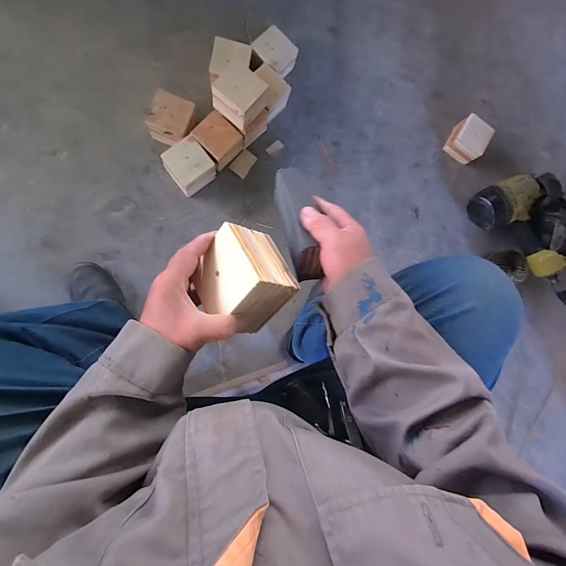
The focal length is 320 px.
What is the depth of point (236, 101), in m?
0.700
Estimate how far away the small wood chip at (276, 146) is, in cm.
86.5
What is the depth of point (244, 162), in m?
0.843
